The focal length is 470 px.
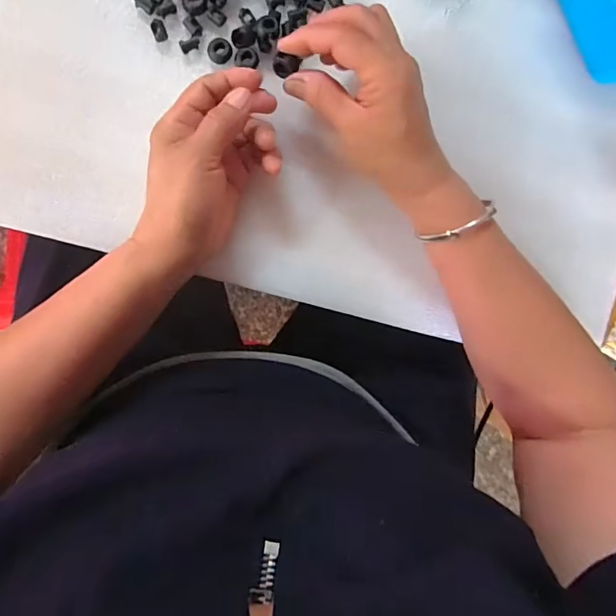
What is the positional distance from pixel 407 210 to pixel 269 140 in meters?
0.11

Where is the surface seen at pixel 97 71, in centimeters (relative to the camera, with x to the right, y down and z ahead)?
(-15.1, -17.2, 31.3)

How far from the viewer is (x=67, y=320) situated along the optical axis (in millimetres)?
291

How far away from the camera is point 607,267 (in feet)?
1.27

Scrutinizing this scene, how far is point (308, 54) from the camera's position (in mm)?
282

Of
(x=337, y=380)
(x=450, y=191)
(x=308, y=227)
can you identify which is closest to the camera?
(x=450, y=191)

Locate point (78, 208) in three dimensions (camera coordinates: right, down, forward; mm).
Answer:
(-165, -74, 326)

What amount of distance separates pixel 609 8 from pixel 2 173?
17.09 inches

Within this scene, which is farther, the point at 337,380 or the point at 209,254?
the point at 337,380

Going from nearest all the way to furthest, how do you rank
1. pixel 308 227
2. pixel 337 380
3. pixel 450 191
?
pixel 450 191, pixel 308 227, pixel 337 380

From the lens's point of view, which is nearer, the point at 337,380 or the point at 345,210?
the point at 345,210

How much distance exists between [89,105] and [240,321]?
21.81 inches

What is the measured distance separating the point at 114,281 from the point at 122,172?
0.09m

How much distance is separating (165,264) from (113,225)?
0.08 metres

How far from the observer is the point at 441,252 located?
0.33 m

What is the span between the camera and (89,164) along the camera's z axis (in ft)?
1.06

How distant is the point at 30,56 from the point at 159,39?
0.09 m

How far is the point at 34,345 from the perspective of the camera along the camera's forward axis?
0.950ft

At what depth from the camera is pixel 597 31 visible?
0.33 metres

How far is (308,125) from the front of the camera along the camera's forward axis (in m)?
0.34

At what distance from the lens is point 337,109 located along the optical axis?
28.8 cm

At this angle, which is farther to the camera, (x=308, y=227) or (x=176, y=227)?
(x=308, y=227)

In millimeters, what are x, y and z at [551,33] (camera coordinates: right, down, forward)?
(194, -221, 352)
